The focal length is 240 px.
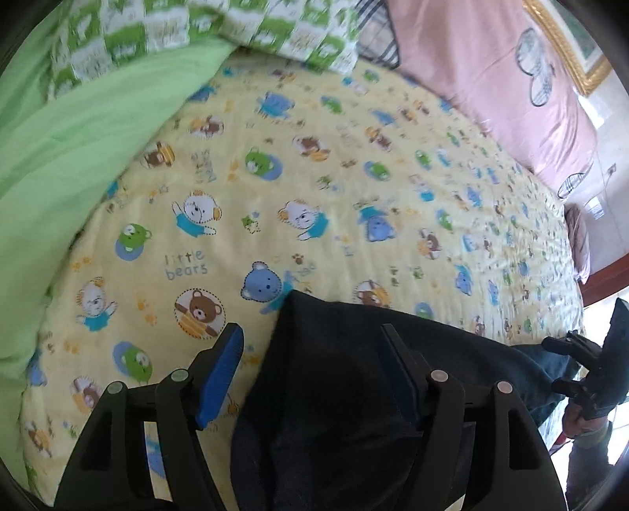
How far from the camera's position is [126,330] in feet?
0.36

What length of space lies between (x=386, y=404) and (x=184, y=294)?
5.70 inches

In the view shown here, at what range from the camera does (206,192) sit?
0.506ft

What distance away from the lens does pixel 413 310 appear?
7.17 inches

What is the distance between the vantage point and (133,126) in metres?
0.12

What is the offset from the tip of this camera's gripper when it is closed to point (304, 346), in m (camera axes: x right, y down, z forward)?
(-0.003, 0.015, 0.010)

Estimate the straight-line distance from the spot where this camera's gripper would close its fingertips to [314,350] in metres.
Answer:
0.02

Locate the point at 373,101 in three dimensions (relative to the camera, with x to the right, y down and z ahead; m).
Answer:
(0.079, -0.199, 0.242)

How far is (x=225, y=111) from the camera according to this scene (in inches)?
6.98

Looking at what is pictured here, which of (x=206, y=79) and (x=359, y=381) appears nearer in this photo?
(x=359, y=381)

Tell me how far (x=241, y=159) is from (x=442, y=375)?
0.18 m

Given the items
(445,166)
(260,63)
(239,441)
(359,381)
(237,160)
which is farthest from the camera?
(445,166)

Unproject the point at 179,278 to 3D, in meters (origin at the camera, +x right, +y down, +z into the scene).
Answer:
(-0.079, 0.010, 0.132)

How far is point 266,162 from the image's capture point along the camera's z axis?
0.572ft

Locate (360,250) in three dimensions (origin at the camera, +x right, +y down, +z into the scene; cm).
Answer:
(3.8, -0.9, 18.0)

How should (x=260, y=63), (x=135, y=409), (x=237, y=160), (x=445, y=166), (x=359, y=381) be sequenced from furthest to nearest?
(x=445, y=166), (x=260, y=63), (x=237, y=160), (x=359, y=381), (x=135, y=409)

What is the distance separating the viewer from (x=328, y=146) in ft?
0.65

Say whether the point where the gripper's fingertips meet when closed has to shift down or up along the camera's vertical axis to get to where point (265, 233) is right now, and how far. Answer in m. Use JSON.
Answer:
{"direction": "up", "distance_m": 0.054}

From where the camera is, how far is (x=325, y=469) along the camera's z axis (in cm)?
11.6

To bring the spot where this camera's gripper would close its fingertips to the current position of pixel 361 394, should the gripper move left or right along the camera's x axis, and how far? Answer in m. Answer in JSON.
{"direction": "right", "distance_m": 0.032}

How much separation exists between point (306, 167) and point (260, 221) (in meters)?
0.06

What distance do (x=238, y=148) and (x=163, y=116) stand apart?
0.08 metres

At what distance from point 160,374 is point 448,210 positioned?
0.30 metres

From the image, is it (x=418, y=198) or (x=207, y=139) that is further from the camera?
(x=418, y=198)

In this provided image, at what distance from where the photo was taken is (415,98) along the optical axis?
0.28 meters

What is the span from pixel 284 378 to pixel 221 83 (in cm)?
26.9

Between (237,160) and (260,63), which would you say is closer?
(237,160)
